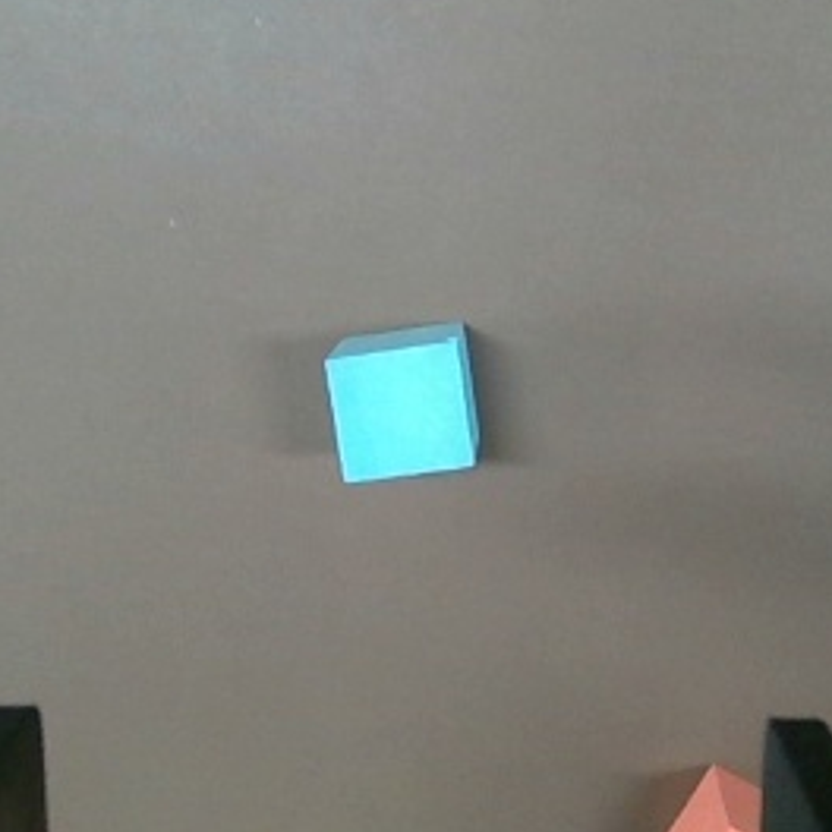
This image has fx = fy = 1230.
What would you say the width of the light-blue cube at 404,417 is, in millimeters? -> Roughly 65 millimetres
